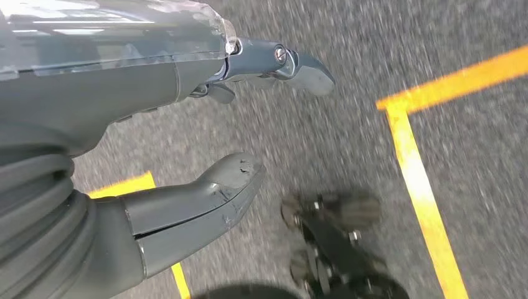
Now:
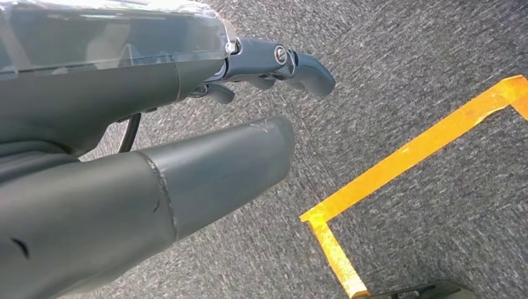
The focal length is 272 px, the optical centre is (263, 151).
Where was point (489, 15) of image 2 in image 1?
out of view
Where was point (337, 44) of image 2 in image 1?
out of view
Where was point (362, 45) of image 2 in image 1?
out of view
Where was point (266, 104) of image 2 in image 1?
out of view
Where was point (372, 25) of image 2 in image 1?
out of view
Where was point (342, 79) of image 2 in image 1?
out of view
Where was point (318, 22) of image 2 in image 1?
out of view
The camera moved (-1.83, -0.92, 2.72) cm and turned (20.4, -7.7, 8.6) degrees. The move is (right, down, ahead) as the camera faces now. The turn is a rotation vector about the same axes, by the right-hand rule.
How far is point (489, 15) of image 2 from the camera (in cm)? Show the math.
In image 1: out of view, so can't triangulate
Depth ≈ 33.7 cm
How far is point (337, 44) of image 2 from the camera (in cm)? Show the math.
In image 1: out of view, so can't triangulate
Depth ≈ 42.7 cm
